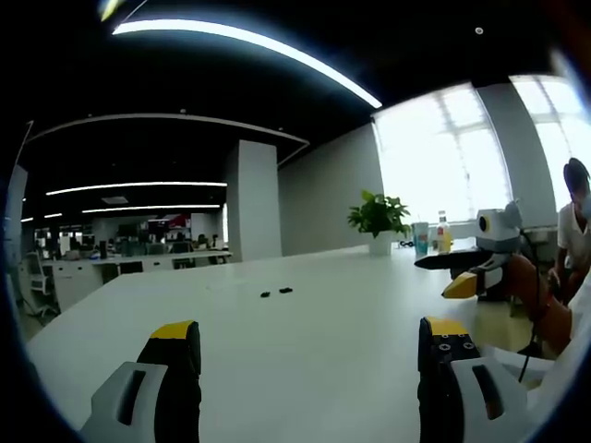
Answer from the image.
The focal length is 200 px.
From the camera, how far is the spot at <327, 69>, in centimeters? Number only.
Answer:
150
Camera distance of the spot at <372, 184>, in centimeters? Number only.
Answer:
272
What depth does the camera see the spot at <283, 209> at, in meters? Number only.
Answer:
4.55
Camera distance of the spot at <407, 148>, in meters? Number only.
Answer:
2.22
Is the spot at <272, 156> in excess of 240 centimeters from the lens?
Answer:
Yes.
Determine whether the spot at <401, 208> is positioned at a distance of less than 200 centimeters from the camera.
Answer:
Yes.
